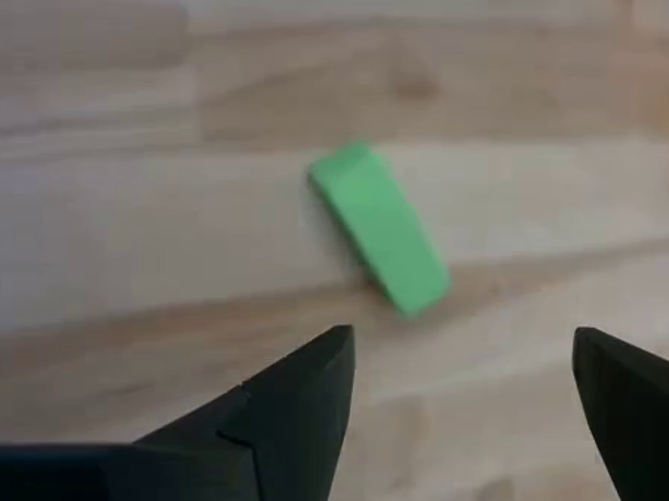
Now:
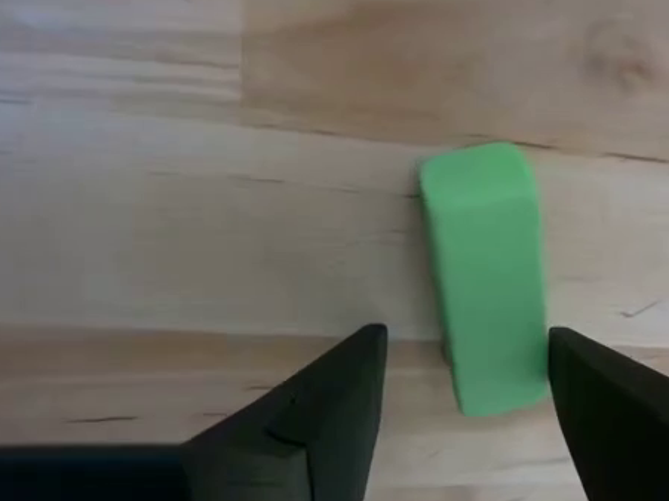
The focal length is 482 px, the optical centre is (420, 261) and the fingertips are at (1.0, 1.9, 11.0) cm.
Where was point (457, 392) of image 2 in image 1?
[392, 299]
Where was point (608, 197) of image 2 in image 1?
[430, 166]
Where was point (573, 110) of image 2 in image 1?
[393, 117]
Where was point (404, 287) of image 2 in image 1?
[322, 245]
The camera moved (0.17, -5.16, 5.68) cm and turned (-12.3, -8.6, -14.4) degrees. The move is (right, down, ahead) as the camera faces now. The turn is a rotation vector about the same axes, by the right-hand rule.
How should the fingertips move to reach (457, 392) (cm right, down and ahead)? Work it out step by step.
In image 1: (392, 299)
Lens distortion: small
Without the rotation = (392, 299) rotated by (12.3, 8.6, 14.4) degrees = (469, 197)
Shift in y = 197 − 392 = -195 px
Pixels from centre = 197 − 261 = -64 px
Depth = (focal length × move down − pixels from centre × move ahead) / shift = (482 × (-5.16) − (-64) × 5.68) / (-195) = (-2487.12 − (-363.52)) / (-195) = -2123.6 / (-195) = 10.9 cm
Right of the camera = (x − centre x) × depth / focal length = (457 − 420) × 10.9 / 482 = 0.8 cm
Down from the camera = (y − centre y) × depth / focal length = (392 − 261) × 10.9 / 482 = 3.0 cm
Offset = (right, down, depth) − fingertips = (0.8, 3.0, 10.9) − (1.0, 1.9, 11.0) = (-0.2, 1.1, -0.1) cm
Is that point where the fingertips would close? yes
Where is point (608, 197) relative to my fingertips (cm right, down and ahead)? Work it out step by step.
In image 1: (430, 166)
Lens distortion: small
Without the rotation = (430, 166) rotated by (12.3, 8.6, 14.4) degrees = (545, 66)
Shift in y = 66 − 197 = -131 px
Pixels from centre = 66 − 261 = -195 px
Depth = (focal length × move down − pixels from centre × move ahead) / shift = (482 × (-5.16) − (-195) × 5.68) / (-131) = (-2487.12 − (-1107.6)) / (-131) = -1379.52 / (-131) = 10.5 cm
Right of the camera = (x − centre x) × depth / focal length = (608 − 420) × 10.5 / 482 = 4.1 cm
Down from the camera = (y − centre y) × depth / focal length = (197 − 261) × 10.5 / 482 = -1.4 cm
Offset = (right, down, depth) − fingertips = (4.1, -1.4, 10.5) − (1.0, 1.9, 11.0) = (3.1, -3.3, -0.5) cm
Is that point where the fingertips would close? no
